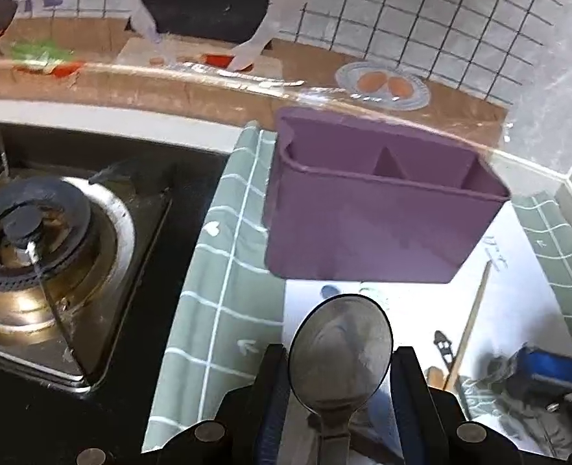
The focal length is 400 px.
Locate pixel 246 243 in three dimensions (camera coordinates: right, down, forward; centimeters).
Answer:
(-3.3, 0.9, 33.7)

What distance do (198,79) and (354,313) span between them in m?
0.411

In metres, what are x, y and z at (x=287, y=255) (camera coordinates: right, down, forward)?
(0.001, 0.018, 0.304)

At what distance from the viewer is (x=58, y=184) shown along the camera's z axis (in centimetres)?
30.0

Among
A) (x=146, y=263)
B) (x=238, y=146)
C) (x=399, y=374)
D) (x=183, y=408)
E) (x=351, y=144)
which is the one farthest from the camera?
(x=238, y=146)

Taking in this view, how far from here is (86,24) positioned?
1.349ft

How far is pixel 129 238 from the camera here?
0.307 metres

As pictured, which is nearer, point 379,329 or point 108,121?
point 379,329

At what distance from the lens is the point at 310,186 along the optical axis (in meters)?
0.259

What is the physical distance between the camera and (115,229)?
0.316m

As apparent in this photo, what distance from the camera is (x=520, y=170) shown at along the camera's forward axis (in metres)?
0.482

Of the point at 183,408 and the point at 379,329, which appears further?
the point at 183,408

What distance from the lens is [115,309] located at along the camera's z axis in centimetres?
25.6

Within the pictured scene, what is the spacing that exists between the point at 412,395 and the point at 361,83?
1.378ft

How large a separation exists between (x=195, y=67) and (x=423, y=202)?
327 millimetres

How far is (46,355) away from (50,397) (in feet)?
0.094

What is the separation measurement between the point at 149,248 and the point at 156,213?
0.036 m

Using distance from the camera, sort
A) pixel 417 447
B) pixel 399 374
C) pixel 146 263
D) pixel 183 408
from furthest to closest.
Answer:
pixel 146 263 > pixel 183 408 > pixel 399 374 > pixel 417 447

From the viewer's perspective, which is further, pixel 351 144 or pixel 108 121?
pixel 108 121

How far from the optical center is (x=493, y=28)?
1.226 feet

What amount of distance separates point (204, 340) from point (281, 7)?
0.352 meters

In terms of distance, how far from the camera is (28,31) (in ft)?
1.346

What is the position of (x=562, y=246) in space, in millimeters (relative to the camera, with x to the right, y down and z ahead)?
(356, 15, 427)
